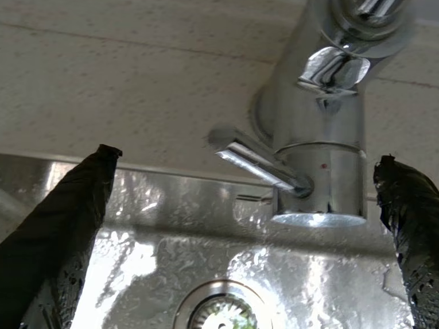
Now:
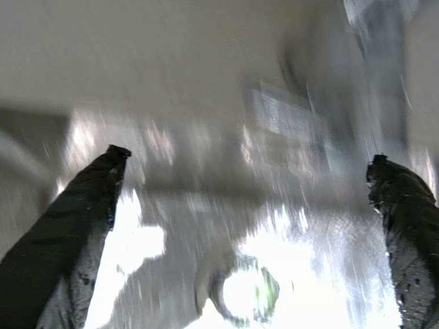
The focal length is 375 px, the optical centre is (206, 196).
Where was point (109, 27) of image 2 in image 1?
[85, 78]
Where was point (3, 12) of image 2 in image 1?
out of view
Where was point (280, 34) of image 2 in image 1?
[254, 88]
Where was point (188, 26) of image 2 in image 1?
[164, 79]
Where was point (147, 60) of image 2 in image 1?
[122, 111]
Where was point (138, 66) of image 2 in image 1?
[113, 117]
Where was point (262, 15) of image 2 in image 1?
[236, 69]
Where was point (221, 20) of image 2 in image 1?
[196, 74]
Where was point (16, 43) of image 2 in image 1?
out of view
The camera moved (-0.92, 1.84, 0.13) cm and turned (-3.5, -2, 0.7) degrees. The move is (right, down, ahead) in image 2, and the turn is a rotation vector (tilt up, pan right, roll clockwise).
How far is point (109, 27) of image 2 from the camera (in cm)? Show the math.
Match in image 1: (85, 78)
Lens distortion: small
Corrected for the turn = (85, 78) rotated by (3.5, 2, -0.7) degrees = (95, 55)
Shift in y = 55 − 27 = 28 px
Pixels from centre = 55 − 196 = -141 px
Depth = (focal length × move down − pixels from centre × move ahead) / shift = (375 × 1.84 − (-141) × 0.13) / 28 = (690 − (-18.33)) / 28 = 708.33 / 28 = 25.3 cm
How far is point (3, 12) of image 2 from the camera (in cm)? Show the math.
Match in image 1: out of view, so can't triangulate
Depth ≈ 24.5 cm
